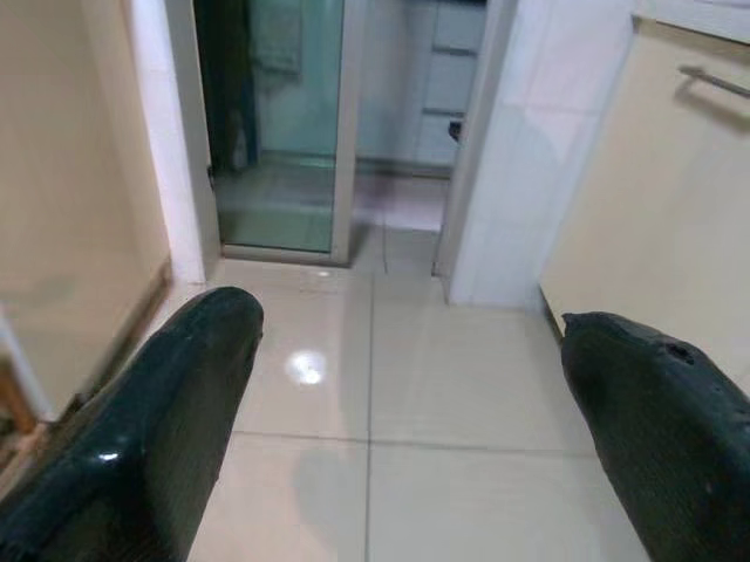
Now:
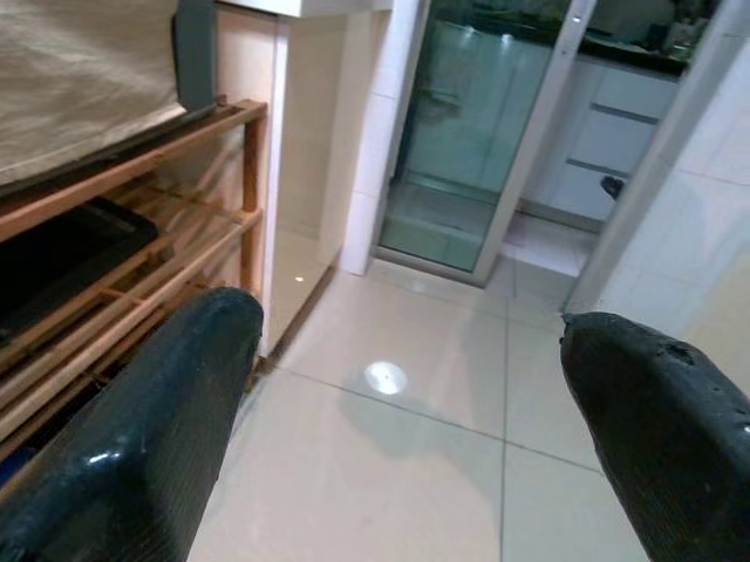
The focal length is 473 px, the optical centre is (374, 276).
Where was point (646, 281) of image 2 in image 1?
[499, 229]
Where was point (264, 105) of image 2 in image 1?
out of view
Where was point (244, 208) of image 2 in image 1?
out of view
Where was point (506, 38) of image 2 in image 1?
out of view
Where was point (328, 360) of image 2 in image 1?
hidden
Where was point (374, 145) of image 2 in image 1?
[166, 134]
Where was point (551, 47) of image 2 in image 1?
out of view
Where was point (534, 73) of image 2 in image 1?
[335, 19]
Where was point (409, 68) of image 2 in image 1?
[180, 35]
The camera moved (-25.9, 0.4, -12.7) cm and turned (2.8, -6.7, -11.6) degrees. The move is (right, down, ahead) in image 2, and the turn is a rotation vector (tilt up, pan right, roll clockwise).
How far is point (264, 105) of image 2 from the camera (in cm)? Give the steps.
In image 1: out of view, so can't triangulate
Depth by eye ≈ 70.3 cm
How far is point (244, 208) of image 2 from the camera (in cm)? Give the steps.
In image 1: out of view, so can't triangulate
Depth by eye ≈ 79.9 cm
